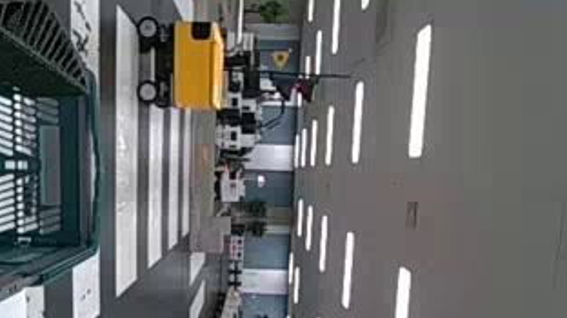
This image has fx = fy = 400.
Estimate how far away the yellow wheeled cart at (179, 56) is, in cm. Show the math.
True size ≈ 69.2 cm
Endpoints: (179, 22), (179, 106)
Size in pixels = 106 - 22 = 84 px
Distance from the camera = focal length × true size / size in pixels = 400 × 69.2 / 84 = 329.5 cm
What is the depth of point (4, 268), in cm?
34.4
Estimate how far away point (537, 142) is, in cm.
227.0
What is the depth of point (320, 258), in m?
8.79
